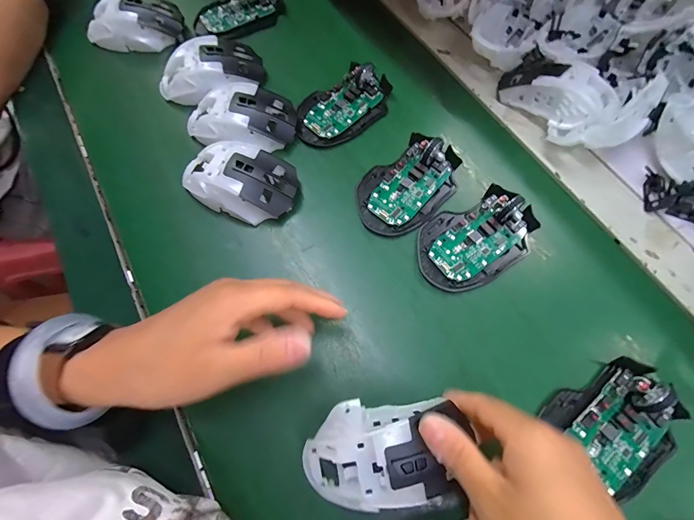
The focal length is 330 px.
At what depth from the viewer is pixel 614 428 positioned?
0.237 metres

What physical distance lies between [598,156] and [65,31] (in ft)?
1.994

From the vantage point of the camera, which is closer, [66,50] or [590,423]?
[590,423]

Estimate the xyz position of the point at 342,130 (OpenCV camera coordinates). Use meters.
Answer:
(-0.005, -0.134, 0.339)

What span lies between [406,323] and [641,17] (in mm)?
432

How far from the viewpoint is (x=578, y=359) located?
0.267 m

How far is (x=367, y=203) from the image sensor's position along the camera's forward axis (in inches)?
12.07

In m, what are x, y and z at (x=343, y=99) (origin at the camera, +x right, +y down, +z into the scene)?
(-0.004, -0.172, 0.349)

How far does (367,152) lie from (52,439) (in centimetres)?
33.7

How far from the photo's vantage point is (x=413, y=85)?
0.361 metres

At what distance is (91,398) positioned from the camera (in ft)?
0.558

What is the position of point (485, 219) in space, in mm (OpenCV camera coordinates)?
(125, -37, 294)

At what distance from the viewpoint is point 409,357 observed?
0.862 feet

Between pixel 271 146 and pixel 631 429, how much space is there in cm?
37.9

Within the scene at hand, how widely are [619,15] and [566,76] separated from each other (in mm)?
155

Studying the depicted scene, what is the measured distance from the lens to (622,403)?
23.9 cm

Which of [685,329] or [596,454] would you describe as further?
[685,329]

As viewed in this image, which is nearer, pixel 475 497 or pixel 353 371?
pixel 475 497

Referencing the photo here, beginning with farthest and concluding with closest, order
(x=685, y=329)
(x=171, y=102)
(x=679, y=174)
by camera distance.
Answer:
(x=171, y=102)
(x=679, y=174)
(x=685, y=329)

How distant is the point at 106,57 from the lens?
38.1 cm

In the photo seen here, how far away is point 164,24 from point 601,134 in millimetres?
479

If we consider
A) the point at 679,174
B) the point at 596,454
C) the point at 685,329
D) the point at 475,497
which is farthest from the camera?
the point at 679,174

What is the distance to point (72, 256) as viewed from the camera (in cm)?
30.3
